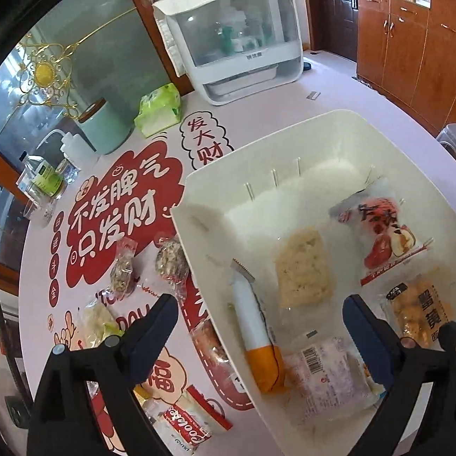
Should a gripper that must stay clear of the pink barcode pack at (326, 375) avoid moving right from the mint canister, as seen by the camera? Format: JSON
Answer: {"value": "yes"}
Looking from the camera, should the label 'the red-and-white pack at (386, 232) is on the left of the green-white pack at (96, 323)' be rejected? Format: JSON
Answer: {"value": "yes"}
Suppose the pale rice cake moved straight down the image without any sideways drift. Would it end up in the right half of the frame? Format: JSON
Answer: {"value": "yes"}
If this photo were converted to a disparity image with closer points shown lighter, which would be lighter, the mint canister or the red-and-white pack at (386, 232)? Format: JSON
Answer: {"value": "the red-and-white pack"}
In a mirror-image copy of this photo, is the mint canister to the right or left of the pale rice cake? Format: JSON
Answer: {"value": "right"}
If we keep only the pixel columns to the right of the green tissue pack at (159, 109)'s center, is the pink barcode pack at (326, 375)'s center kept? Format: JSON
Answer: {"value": "yes"}
